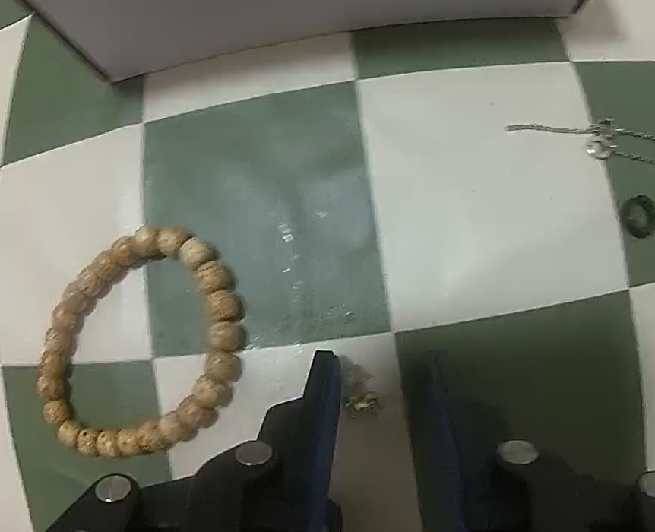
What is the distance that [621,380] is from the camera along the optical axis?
12.0 cm

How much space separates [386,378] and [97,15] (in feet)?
0.458

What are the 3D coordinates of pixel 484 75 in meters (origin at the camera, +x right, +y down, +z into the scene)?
(0.050, -0.062, 0.137)

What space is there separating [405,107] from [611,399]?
11.3 centimetres

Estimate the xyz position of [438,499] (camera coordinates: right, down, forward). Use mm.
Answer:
(31, 70, 124)

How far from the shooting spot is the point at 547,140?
13.2cm

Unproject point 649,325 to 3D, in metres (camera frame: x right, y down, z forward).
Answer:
(0.101, 0.020, 0.121)

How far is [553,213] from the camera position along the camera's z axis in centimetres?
12.9

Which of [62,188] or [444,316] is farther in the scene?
[62,188]

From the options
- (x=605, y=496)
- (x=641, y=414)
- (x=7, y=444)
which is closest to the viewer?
(x=605, y=496)

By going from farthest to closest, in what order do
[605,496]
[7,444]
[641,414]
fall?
[7,444]
[641,414]
[605,496]

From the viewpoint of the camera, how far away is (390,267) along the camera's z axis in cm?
13.4

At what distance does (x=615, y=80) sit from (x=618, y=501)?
5.41 inches

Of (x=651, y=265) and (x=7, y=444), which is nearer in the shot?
(x=651, y=265)

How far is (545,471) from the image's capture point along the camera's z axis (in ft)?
0.223

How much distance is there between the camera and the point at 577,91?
13.2cm

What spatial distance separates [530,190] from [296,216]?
0.235ft

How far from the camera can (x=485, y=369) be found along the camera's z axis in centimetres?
12.7

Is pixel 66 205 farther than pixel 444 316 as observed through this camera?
Yes

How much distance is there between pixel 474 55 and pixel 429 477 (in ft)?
0.442

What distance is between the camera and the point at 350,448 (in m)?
0.129

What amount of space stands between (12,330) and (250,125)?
12.0 centimetres

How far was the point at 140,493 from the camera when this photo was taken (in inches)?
2.78
